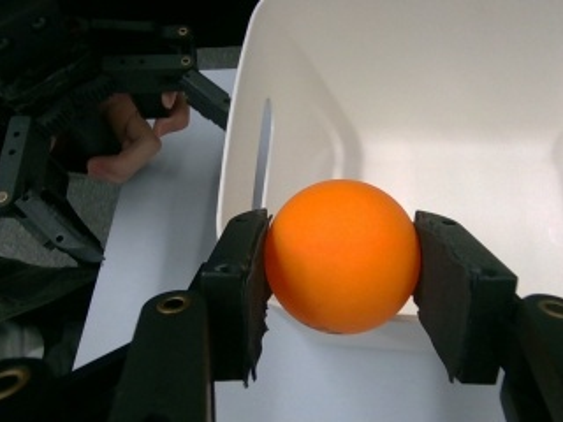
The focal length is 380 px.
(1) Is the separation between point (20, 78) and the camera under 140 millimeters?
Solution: No.
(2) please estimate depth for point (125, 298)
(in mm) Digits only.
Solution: 299
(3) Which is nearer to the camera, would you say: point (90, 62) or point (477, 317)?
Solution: point (477, 317)
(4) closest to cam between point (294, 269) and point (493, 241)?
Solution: point (294, 269)
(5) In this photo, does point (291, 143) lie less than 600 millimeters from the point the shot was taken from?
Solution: Yes.
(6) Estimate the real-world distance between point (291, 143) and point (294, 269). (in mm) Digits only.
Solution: 184
